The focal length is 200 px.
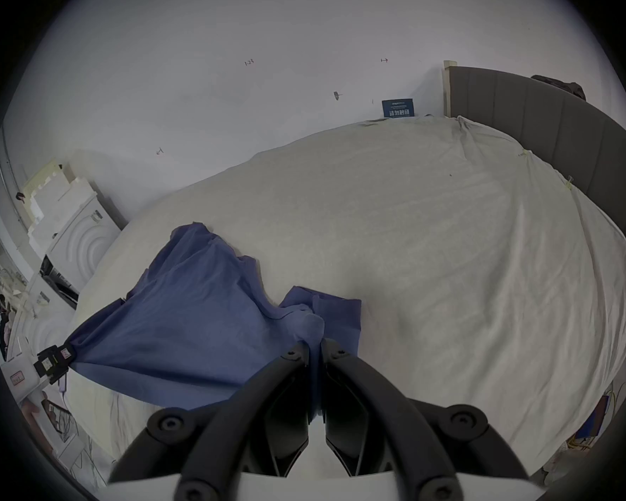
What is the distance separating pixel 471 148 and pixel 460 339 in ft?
1.875

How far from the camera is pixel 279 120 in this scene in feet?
2.696

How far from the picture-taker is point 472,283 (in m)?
0.215

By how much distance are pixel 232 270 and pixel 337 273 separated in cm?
17.9

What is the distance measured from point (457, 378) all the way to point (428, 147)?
1.936ft

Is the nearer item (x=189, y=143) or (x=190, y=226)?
(x=190, y=226)

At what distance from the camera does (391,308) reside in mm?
233

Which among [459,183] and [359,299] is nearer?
[359,299]

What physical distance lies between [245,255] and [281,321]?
0.553 ft

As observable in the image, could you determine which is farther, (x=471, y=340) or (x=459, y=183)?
(x=459, y=183)

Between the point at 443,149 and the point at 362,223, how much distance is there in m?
0.407

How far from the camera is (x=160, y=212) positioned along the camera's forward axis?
0.767 meters

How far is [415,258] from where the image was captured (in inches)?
10.60

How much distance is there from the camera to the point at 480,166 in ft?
1.206

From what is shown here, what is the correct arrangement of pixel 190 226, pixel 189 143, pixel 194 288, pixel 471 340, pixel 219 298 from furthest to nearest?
1. pixel 189 143
2. pixel 190 226
3. pixel 194 288
4. pixel 219 298
5. pixel 471 340

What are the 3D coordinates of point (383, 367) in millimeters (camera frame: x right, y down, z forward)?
(77, 129, 189)

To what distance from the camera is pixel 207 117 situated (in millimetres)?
754

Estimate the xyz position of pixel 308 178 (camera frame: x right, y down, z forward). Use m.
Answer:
(-0.013, -0.190, 0.512)

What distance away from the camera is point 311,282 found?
0.951 ft

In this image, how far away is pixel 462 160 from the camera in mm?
403

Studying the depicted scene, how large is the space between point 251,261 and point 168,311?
0.199 m

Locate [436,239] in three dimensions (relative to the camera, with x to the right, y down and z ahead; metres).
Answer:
(0.195, -0.019, 0.279)

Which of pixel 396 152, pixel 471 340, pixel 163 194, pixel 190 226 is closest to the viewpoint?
pixel 471 340
